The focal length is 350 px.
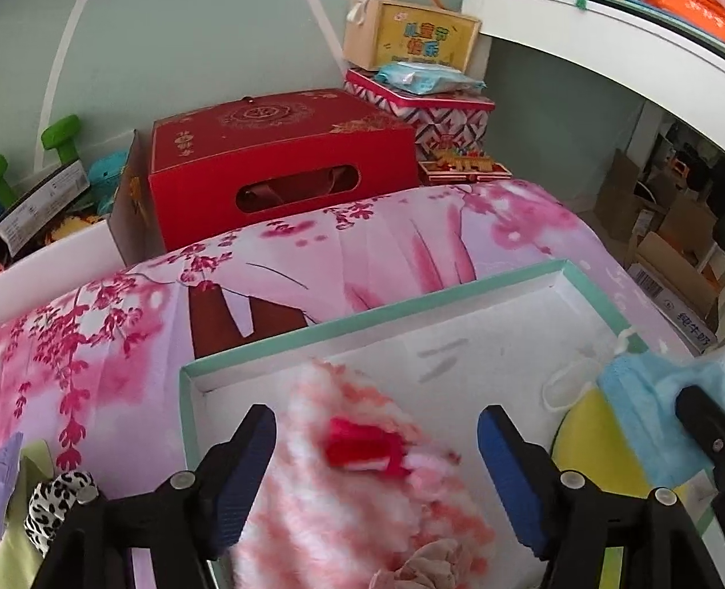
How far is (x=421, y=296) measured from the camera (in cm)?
21.8

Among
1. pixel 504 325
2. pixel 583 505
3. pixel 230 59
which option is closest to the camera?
pixel 583 505

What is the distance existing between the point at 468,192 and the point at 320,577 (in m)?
0.379

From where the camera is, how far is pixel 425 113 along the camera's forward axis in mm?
471

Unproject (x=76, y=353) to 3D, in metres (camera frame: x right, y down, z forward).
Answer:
(-0.219, 0.040, 0.200)

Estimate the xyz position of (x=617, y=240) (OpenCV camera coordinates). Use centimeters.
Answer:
(110.1, -25.9, 122.5)

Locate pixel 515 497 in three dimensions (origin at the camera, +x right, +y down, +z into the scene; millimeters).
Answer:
(39, 51, 72)

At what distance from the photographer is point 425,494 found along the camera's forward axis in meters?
0.136

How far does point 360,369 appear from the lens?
209mm

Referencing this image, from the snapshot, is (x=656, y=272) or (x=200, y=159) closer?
(x=200, y=159)

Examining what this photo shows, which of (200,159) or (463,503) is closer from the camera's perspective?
(463,503)

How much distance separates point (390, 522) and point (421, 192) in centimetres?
32.0

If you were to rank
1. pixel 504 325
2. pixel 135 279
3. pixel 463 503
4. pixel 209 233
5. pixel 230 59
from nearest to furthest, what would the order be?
pixel 463 503
pixel 504 325
pixel 135 279
pixel 209 233
pixel 230 59

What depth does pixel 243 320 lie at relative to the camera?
234 mm

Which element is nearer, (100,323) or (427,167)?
(100,323)

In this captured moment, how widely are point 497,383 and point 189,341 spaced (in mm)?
205

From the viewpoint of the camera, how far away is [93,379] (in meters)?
0.189

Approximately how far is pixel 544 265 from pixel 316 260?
0.180 metres

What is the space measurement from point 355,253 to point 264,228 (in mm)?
92

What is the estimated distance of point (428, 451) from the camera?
0.459ft

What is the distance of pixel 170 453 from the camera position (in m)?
0.166

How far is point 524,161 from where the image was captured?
94.6 cm

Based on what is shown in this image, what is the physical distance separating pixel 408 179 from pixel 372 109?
0.129 meters
